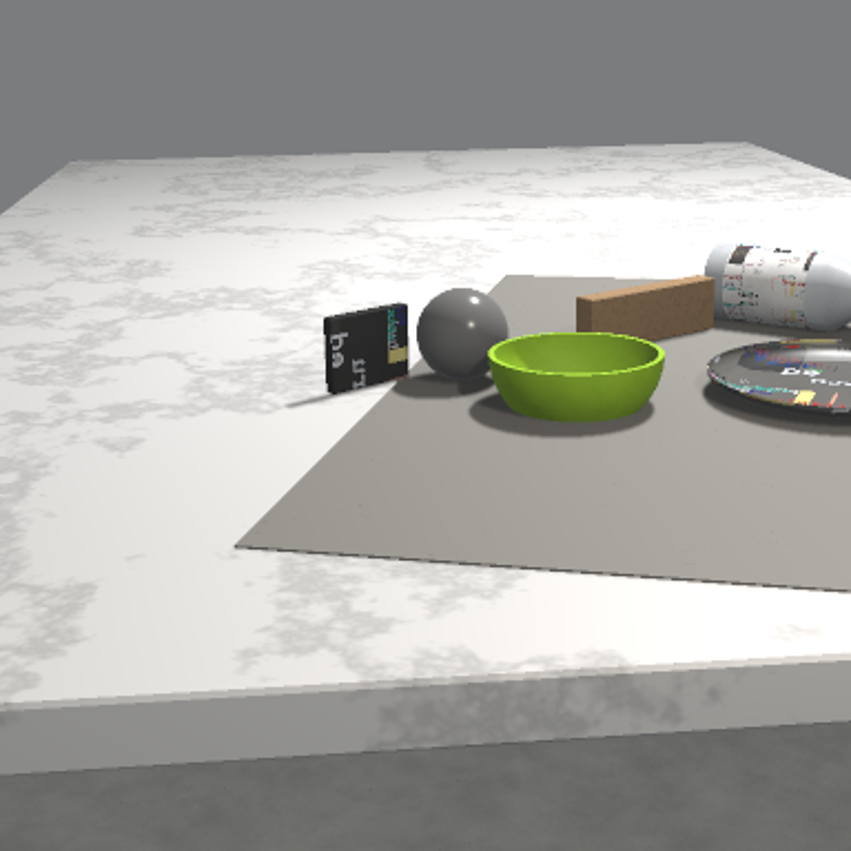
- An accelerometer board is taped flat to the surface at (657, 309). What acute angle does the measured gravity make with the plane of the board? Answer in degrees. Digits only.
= 0
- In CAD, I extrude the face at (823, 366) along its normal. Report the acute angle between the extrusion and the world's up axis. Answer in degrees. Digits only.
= 2
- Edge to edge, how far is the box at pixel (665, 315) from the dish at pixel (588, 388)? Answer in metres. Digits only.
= 0.064
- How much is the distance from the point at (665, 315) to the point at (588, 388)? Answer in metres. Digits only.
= 0.213
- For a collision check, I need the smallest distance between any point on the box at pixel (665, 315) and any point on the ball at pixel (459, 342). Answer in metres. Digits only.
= 0.073
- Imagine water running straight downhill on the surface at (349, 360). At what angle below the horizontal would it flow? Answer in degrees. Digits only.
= 90
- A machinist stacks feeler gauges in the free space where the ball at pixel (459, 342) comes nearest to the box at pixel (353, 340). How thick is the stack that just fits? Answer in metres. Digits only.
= 0.006
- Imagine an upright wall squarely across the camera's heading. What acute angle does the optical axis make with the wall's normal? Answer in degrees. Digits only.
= 17
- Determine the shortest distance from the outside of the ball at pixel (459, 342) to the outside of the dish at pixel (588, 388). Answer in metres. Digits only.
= 0.007
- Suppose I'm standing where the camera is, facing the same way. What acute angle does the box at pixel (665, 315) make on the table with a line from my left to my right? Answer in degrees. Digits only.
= 35
